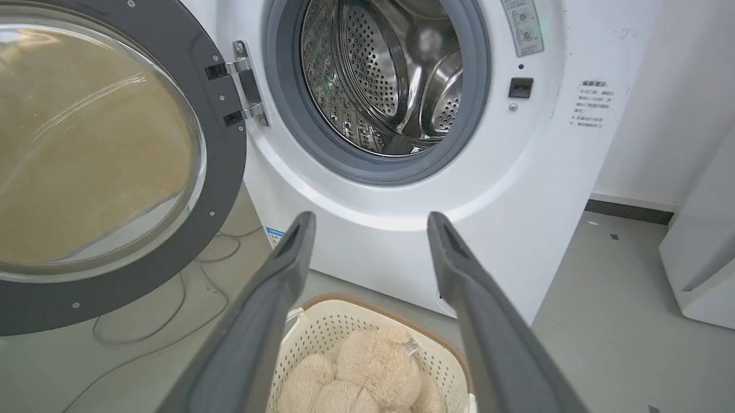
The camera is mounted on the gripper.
For the spot at pixel (x=550, y=29) and the spot at pixel (x=255, y=372), whose distance to the camera is larger?
The spot at pixel (x=550, y=29) is the farther one.

Estimate, in the real 3D scene, the distance from the spot at pixel (x=397, y=250) to the spot at pixel (x=332, y=182). [inches]
Approximately 7.0 inches.

How far does the spot at pixel (x=255, y=372) sit from the spot at pixel (x=634, y=135)? [inches]
Somewhere around 36.8 inches.

From where this photo was taken, how far away is the spot at pixel (x=634, y=135)? [inches]
The camera is 26.3 inches from the spot at pixel (x=634, y=135).

